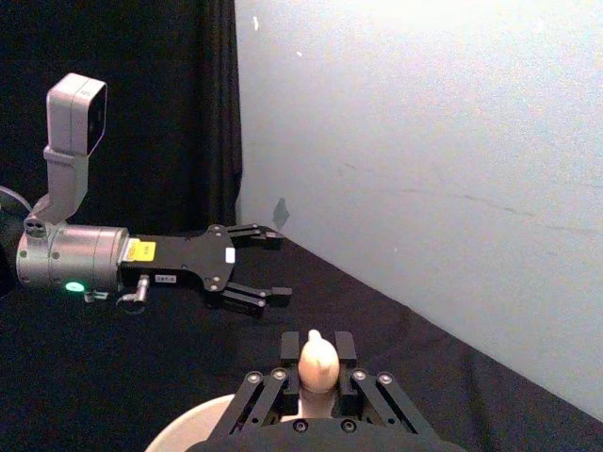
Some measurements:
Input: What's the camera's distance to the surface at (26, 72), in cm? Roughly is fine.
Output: It's roughly 73 cm from the lens.
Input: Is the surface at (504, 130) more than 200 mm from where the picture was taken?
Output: yes
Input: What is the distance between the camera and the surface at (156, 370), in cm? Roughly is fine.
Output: Depth: 39 cm.
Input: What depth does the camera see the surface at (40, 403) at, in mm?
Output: Depth: 334 mm.
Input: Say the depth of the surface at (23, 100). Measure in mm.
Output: The surface at (23, 100) sits about 739 mm away.
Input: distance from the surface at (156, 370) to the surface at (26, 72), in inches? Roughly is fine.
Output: Just about 27 in.
